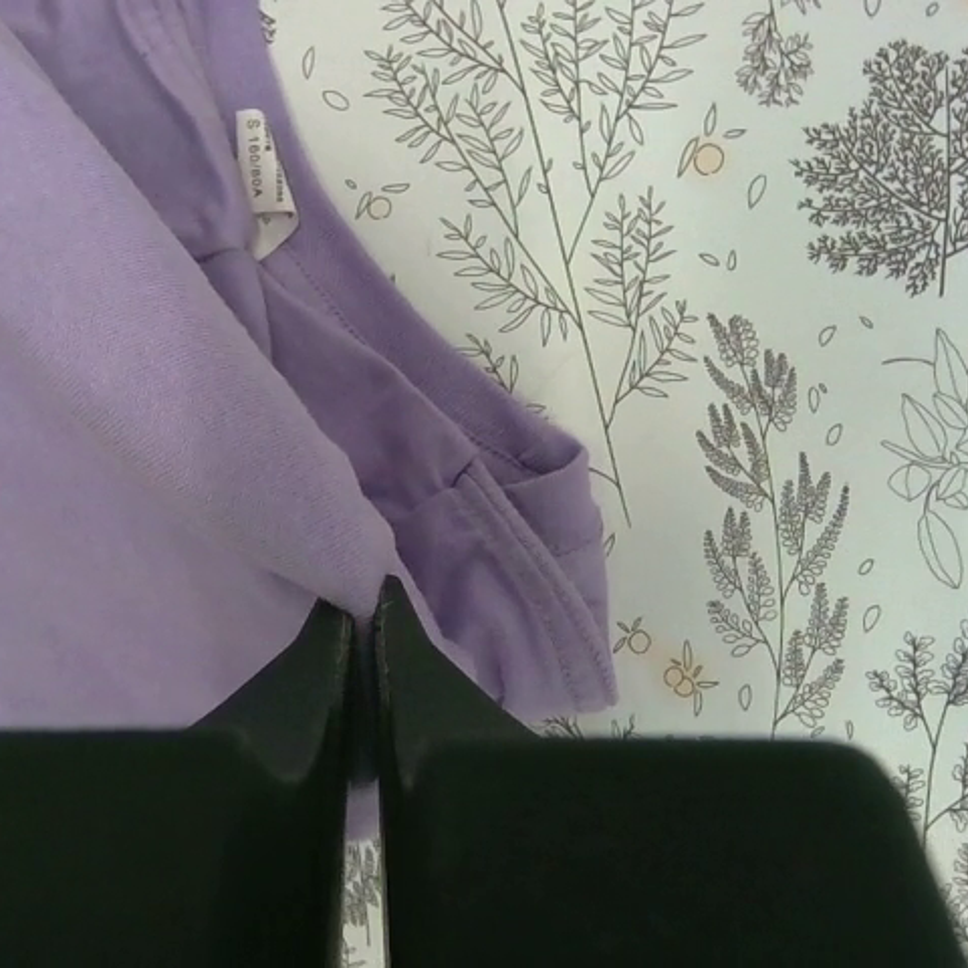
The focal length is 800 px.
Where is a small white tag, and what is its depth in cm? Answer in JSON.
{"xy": [257, 162], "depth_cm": 20.0}
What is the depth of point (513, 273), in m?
0.20
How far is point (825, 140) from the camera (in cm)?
19.2
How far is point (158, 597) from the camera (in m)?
0.19
